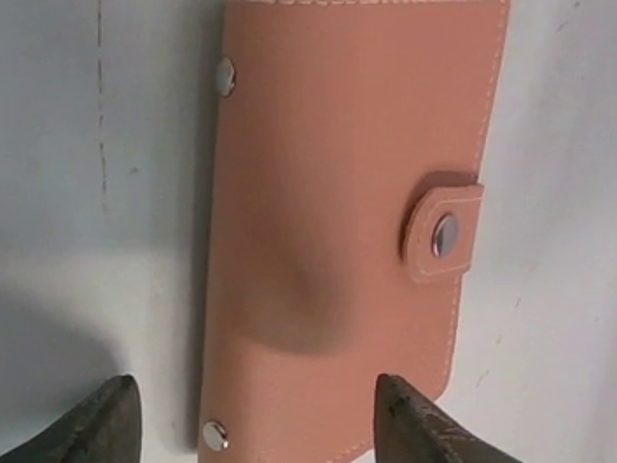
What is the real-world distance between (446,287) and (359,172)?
0.171ft

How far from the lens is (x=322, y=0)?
131mm

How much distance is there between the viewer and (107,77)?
4.93 inches

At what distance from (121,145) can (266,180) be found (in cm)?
2.6

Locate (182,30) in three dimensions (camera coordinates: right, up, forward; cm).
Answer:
(-2.2, 3.5, 13.4)

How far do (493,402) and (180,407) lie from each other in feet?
0.551

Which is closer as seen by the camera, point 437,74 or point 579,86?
point 437,74

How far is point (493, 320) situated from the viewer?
269 mm

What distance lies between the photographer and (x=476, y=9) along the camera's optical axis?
0.161 m

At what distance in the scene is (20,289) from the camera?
0.404 feet

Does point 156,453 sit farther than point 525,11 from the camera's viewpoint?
No

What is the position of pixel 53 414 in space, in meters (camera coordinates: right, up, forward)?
(-0.048, -0.034, 0.135)

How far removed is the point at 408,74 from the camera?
5.93 inches

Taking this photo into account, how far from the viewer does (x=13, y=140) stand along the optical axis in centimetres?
11.6

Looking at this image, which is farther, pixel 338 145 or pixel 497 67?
pixel 497 67

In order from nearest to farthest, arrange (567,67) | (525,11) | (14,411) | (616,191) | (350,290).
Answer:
(14,411) < (350,290) < (525,11) < (567,67) < (616,191)

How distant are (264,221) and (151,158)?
2.4cm

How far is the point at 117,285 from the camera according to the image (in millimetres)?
138

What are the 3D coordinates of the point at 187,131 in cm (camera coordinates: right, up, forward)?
(-2.3, 1.8, 14.1)

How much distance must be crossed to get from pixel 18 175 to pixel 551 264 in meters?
0.222

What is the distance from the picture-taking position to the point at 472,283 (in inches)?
9.74

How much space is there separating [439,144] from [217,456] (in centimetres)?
8.2

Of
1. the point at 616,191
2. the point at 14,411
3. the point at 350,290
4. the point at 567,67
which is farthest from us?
the point at 616,191
